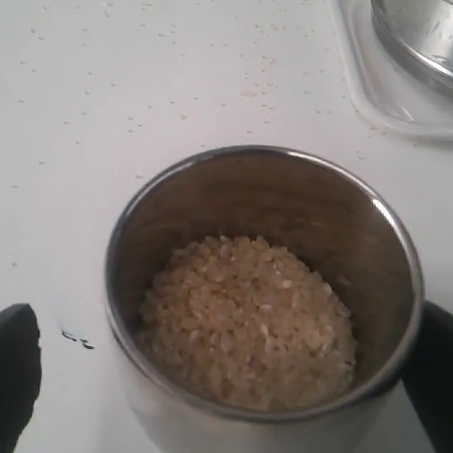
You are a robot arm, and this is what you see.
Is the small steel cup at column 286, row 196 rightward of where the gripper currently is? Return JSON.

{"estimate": true}

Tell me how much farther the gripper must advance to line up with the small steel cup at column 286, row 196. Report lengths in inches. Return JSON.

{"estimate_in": 0.9}

